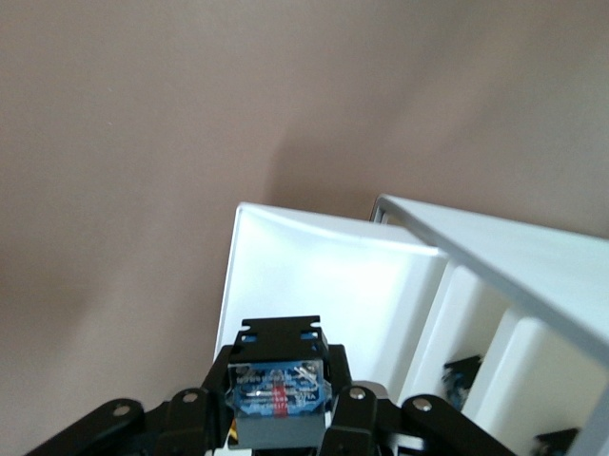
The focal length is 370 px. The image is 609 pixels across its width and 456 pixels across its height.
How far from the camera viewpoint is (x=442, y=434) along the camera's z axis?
9.5 centimetres

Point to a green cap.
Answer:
[277, 401]

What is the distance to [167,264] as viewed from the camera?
386 millimetres

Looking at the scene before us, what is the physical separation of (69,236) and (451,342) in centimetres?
36.6

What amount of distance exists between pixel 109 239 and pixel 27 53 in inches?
6.83

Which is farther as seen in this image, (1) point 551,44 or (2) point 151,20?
(1) point 551,44

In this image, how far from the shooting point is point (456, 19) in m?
0.349

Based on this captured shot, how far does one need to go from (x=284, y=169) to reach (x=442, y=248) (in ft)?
0.577

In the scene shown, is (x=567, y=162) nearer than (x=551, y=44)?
No

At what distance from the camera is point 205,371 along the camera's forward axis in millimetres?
439

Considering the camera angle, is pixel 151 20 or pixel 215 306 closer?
pixel 151 20

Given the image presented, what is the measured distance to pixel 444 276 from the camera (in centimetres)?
27.5

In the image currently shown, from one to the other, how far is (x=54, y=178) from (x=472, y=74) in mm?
418

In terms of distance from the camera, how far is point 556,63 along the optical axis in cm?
38.0

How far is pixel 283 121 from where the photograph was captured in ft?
1.169

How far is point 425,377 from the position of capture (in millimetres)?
301

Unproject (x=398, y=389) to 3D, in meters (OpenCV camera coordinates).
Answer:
(0.097, 0.172, 0.391)

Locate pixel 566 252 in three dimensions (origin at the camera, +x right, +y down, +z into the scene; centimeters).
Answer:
(22.6, 2.0, 31.7)
